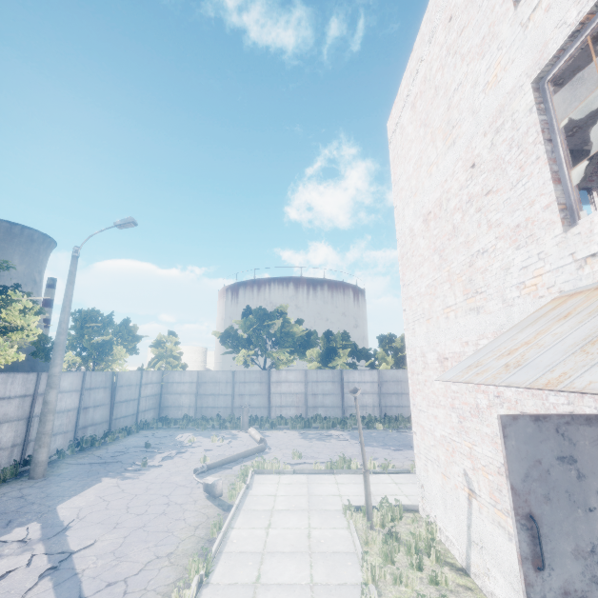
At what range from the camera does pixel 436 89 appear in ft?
23.0

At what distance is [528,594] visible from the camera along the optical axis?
2.71 meters

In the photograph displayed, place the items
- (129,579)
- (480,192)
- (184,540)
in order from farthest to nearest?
(184,540)
(129,579)
(480,192)

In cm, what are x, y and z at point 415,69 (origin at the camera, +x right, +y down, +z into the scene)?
(319, -625, 827)

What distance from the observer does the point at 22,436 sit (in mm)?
12316

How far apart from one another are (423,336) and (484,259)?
3.15 m

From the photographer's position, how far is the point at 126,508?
8705 mm

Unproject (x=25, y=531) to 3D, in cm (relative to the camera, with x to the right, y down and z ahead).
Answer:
(-659, 561, 738)

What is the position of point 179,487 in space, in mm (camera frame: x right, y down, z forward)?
(-3992, 6291, 10238)

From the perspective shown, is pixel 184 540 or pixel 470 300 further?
pixel 184 540

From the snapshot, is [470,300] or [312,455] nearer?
[470,300]

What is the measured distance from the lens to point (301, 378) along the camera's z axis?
80.6 feet

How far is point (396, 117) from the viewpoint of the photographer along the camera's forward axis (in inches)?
392

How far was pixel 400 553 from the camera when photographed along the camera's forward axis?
21.3 feet

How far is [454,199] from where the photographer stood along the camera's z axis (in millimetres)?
6235

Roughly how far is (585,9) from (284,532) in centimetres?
1030

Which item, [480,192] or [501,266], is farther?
[480,192]

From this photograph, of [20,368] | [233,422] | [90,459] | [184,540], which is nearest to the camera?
[184,540]

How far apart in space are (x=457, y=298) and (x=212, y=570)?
7081 mm

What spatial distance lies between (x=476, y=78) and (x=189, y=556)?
1029 centimetres

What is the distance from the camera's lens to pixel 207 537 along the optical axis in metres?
7.16

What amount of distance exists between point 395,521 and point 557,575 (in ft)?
19.9

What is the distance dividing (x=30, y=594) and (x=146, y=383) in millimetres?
17924
